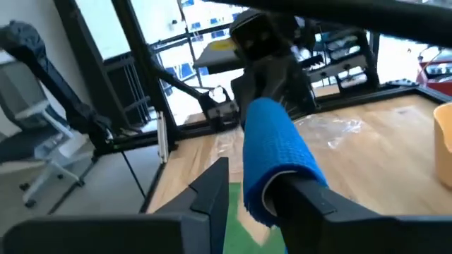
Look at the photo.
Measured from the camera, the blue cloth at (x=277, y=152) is 90 millimetres away.
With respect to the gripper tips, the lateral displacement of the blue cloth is 8 millimetres right.
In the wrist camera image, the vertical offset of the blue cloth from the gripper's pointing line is 15 millimetres up.
